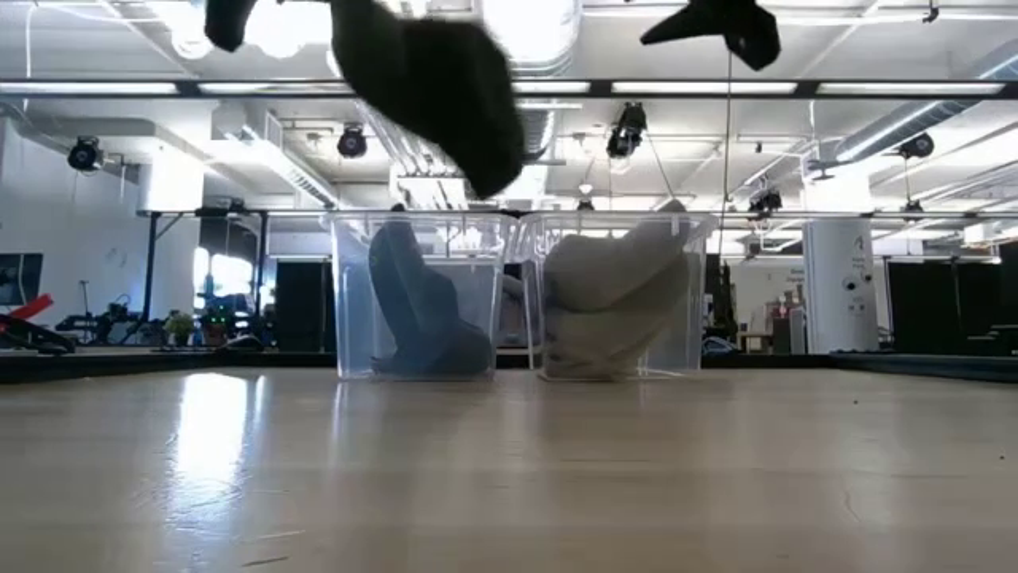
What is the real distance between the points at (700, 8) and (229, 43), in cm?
39.4
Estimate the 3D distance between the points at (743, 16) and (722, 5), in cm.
2.9
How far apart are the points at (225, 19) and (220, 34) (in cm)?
1.4
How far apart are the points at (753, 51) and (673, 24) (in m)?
0.071
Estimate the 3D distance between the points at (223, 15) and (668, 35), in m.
0.364
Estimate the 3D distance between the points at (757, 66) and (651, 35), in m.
0.097
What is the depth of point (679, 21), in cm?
42.9
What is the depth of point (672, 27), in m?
0.427
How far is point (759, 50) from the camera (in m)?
0.435
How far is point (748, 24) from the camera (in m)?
0.445
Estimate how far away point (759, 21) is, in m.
0.433
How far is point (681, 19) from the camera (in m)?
0.429
